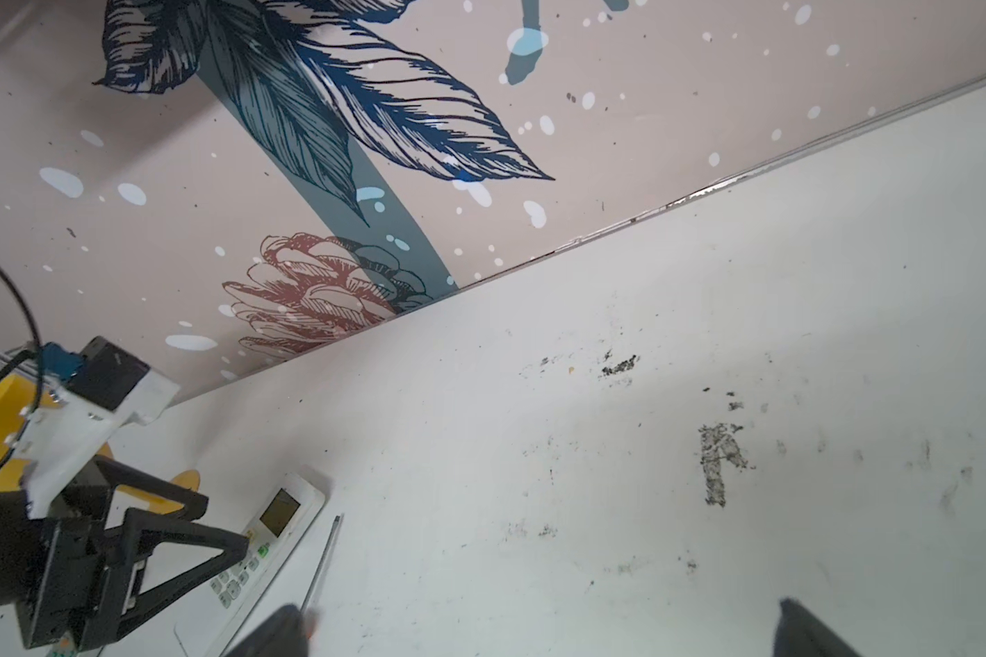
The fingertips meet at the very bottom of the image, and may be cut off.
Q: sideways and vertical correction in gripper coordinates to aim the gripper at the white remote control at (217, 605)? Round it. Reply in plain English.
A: Move the gripper 0.25 m to the left and 0.24 m down.
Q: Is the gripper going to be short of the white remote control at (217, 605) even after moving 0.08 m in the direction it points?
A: yes
